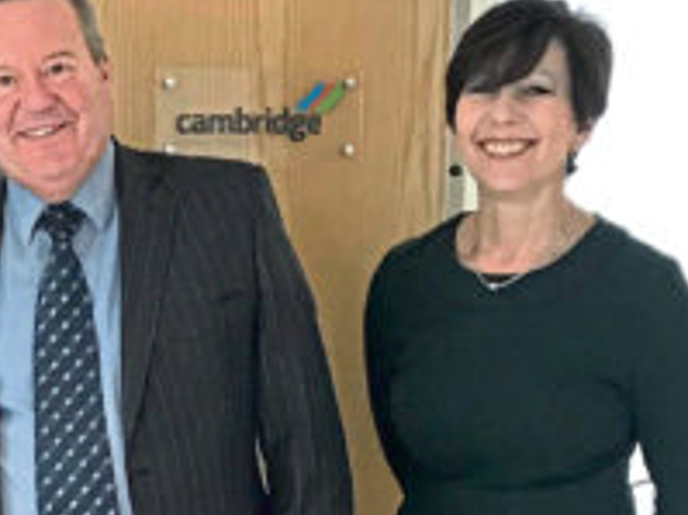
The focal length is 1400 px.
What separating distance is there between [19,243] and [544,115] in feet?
2.27

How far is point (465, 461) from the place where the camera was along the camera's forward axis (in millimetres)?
1824

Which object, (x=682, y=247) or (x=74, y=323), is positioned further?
(x=682, y=247)

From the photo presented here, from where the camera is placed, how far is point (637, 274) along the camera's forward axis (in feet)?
5.99

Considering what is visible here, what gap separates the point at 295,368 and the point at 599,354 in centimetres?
38

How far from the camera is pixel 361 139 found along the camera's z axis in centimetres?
238

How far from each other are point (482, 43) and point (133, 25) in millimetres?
633

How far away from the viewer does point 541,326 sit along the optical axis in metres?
1.80

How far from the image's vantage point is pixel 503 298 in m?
1.83

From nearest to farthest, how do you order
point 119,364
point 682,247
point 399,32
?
point 119,364, point 399,32, point 682,247

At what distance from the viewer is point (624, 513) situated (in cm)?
187

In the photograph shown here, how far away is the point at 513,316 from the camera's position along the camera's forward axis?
5.94ft

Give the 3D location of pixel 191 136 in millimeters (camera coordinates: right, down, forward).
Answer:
(-248, -197, 2270)

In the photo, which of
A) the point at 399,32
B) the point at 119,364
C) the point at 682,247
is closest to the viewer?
the point at 119,364

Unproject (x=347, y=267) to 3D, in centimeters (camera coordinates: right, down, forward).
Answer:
(0, 2, 241)

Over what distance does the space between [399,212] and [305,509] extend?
2.60 ft

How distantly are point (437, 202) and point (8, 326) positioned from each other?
96 cm

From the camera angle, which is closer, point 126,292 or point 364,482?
point 126,292

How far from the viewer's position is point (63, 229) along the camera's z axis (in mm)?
1719

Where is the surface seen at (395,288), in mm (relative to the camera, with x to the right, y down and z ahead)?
(68, 42, 1941)

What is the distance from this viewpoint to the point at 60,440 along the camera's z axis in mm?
1670

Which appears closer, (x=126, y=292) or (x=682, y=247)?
(x=126, y=292)

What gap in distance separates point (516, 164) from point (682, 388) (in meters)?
0.34
